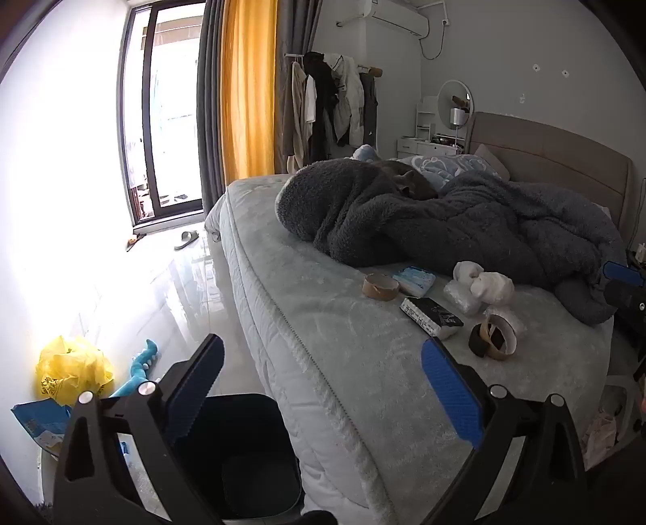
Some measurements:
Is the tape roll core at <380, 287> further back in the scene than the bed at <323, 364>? yes
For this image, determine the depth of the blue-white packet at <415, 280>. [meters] Its depth is about 0.369 meters.
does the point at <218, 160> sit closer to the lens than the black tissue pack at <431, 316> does no
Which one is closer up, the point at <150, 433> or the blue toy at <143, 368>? Pretty sure it's the point at <150, 433>.
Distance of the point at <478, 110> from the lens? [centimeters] 164.0 centimeters from the camera.
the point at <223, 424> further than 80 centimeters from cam no
